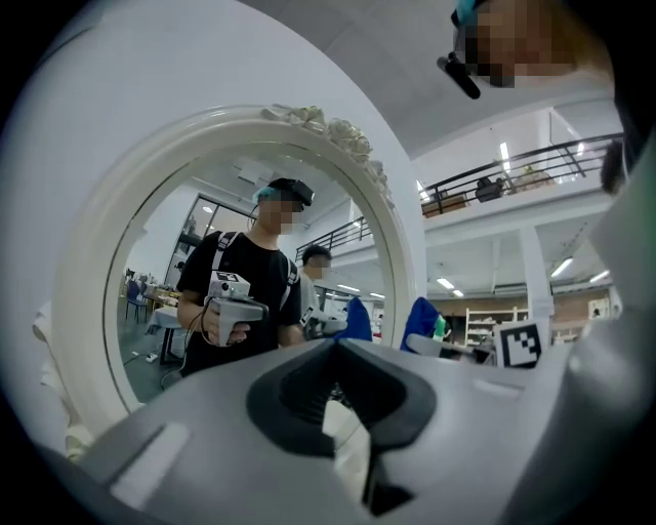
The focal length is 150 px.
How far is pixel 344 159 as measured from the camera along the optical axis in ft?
0.863

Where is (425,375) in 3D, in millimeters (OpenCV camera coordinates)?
(42, 50, 53)

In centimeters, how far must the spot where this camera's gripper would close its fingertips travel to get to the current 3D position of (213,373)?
8.5

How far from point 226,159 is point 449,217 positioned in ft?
9.173

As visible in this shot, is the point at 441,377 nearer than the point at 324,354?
Yes

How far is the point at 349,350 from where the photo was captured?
93mm

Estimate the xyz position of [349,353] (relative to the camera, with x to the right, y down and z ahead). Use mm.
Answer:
(12, 59, 93)

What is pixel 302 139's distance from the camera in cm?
20.6

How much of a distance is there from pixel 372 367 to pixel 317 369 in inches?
1.36

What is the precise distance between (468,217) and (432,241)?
690mm

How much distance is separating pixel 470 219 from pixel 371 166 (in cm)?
252.7

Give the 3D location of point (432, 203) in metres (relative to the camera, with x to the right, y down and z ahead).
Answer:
(1.930, -1.156, 2.553)

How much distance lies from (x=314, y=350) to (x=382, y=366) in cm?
4.2

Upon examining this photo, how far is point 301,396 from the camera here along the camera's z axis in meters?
0.069

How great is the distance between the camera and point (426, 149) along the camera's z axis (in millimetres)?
2680

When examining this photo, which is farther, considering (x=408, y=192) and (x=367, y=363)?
(x=408, y=192)

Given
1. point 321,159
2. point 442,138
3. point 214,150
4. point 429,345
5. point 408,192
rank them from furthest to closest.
point 442,138, point 408,192, point 321,159, point 429,345, point 214,150

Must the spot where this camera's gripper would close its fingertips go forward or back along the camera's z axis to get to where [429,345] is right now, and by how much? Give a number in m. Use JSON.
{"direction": "forward", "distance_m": 0.065}

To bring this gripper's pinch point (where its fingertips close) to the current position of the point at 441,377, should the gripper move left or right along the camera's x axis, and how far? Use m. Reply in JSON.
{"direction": "right", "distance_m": 0.039}

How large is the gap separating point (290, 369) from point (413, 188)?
745 mm

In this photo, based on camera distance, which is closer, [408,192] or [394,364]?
[394,364]

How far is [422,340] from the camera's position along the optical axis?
186 millimetres

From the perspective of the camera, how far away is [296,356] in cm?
7.9

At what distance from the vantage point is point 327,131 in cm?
21.6

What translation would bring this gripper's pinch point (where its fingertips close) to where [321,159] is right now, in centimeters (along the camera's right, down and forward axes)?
(-2.6, -24.8, 14.7)

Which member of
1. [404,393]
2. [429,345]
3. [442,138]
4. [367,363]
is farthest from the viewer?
[442,138]

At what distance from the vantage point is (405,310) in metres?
0.336
